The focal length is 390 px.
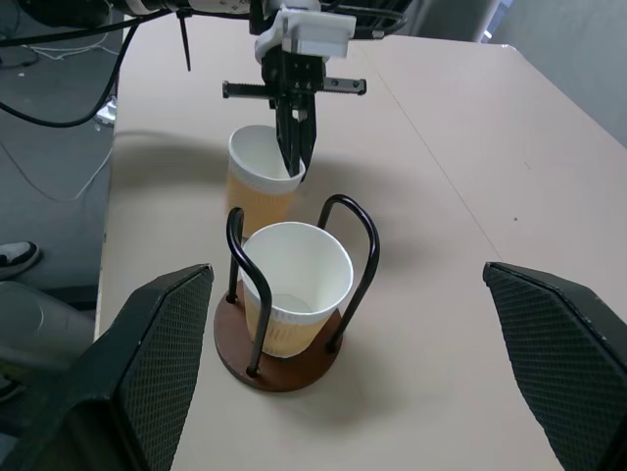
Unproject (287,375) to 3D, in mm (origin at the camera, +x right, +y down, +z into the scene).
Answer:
(-15, 102, 283)

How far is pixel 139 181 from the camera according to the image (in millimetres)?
389

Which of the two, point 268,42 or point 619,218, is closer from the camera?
point 268,42

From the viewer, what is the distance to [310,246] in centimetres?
27.9

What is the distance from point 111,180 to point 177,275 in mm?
344

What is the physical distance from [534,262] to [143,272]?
398 millimetres

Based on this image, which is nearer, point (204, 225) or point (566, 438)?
point (566, 438)

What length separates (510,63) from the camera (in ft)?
2.717

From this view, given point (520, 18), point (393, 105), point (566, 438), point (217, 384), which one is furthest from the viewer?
point (520, 18)

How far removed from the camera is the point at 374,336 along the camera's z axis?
324mm

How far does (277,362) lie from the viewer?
0.942 feet

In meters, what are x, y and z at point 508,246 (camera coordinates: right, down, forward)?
(0.224, 0.013, 0.430)

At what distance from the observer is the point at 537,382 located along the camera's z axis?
0.080 metres

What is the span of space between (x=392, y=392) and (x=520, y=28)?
1.081 meters

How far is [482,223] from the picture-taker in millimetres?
447

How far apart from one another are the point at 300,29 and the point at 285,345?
214 mm

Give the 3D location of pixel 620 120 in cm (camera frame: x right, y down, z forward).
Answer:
(65.1, -24.0, 79.6)

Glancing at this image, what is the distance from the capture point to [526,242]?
17.30 inches

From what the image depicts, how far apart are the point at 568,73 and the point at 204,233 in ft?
3.138

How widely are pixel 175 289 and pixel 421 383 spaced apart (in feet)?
0.902

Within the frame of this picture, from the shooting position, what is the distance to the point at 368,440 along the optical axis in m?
0.271

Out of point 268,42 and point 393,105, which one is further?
point 393,105

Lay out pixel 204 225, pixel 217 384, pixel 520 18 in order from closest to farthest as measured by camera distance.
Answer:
pixel 217 384 → pixel 204 225 → pixel 520 18
